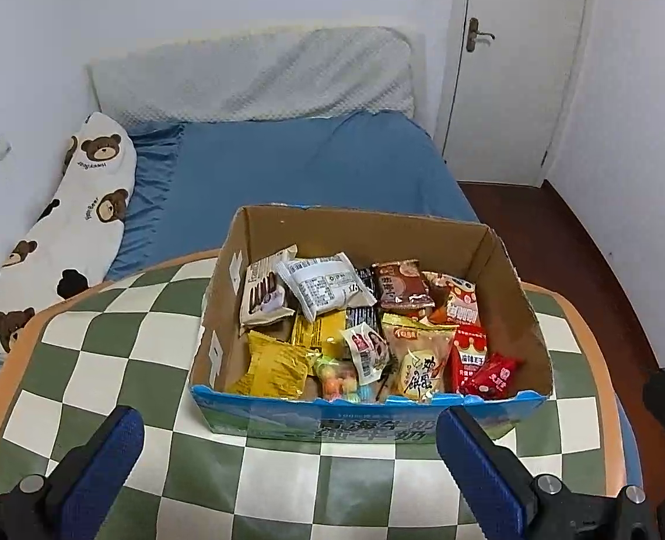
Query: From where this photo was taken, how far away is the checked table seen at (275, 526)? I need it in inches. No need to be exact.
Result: 11 in
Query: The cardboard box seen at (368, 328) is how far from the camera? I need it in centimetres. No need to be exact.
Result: 37 cm
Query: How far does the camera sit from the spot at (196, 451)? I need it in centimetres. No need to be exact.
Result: 31 cm
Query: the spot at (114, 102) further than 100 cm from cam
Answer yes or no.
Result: Yes
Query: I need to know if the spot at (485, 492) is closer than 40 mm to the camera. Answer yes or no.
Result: No
